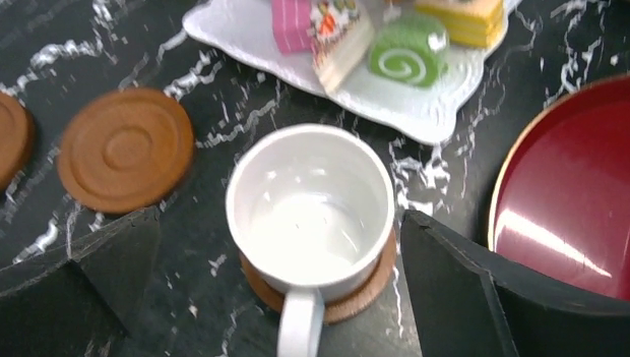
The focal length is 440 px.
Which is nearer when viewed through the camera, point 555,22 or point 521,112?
point 521,112

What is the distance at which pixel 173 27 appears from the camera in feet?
1.332

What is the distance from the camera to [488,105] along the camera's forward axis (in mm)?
359

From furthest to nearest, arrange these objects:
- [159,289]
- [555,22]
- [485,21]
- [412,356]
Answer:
1. [555,22]
2. [485,21]
3. [159,289]
4. [412,356]

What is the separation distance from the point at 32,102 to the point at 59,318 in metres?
0.369

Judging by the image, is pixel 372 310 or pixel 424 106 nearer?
pixel 372 310

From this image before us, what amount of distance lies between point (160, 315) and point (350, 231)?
144mm

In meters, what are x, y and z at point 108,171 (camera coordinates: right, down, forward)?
(-0.162, -0.006, 0.339)

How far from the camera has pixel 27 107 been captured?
0.377 metres

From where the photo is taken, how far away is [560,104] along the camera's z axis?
12.89 inches

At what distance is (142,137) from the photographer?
13.79 inches

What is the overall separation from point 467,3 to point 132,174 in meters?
0.292

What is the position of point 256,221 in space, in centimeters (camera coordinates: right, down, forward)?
(-3.6, 2.6, 27.3)

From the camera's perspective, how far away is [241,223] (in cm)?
23.8

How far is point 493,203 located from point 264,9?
26.3cm

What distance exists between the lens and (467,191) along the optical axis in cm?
33.1

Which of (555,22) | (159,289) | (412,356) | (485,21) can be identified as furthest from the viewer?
(555,22)

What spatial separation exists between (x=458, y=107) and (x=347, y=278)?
18.2 centimetres

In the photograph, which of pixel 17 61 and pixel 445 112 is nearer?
pixel 445 112

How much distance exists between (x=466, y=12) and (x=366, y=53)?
0.278ft

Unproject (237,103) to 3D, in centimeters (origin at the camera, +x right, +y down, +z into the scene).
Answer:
(-6.6, -6.4, 37.0)

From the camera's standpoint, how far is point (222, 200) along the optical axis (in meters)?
0.335

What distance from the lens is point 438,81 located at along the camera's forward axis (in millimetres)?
359
